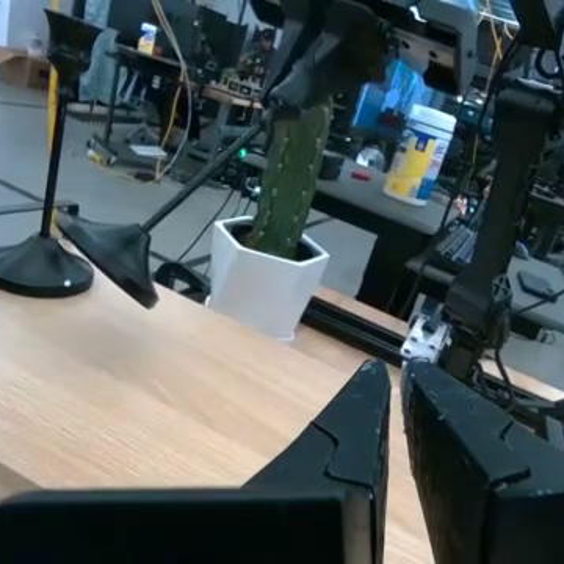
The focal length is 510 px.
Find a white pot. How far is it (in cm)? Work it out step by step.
Position in the image: (265, 287)
Edges: (212, 257), (312, 295)
Apparent size = √((312 - 212)² + (295 - 257)²) = 107 px
Physical size ≈ 12.9 cm
Distance from the camera = focal length × physical size / apparent size = 510 × 12.9 / 107 = 61.5 cm
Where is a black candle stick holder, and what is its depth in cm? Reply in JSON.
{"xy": [32, 268], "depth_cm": 32.8}
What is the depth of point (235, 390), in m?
0.30
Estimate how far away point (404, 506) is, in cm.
25.7
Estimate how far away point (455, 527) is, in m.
0.07
